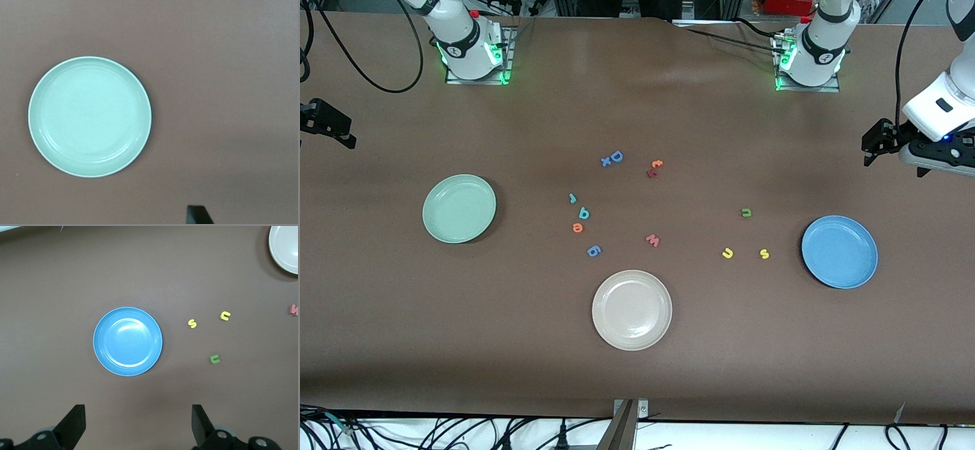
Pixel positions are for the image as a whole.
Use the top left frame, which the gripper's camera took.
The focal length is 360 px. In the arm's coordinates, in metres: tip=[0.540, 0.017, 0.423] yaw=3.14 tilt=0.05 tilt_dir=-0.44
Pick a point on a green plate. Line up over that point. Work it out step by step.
Green plate: pixel (90, 116)
Where the gripper would land: (111, 96)
Offset right in the image ≈ -0.036 m
Offset up in the image ≈ -0.034 m
Image right, in the arm's axes = (cos(yaw), sin(yaw)) = (cos(3.14), sin(3.14)) = (-1.000, 0.002)
Image up, in the arm's axes = (-sin(yaw), cos(yaw)) = (-0.002, -1.000)
Move = offset right × image right + offset up × image up = -0.036 × (-1.000, 0.002) + (-0.034) × (-0.002, -1.000) = (0.036, 0.034) m
New position = tip + move = (0.540, 0.017) + (0.036, 0.034) = (0.576, 0.051) m
Distance to move = √(0.036² + 0.034²) = 0.050 m
Lined up already (within 0.02 m)? 0.050 ≥ 0.02, so no
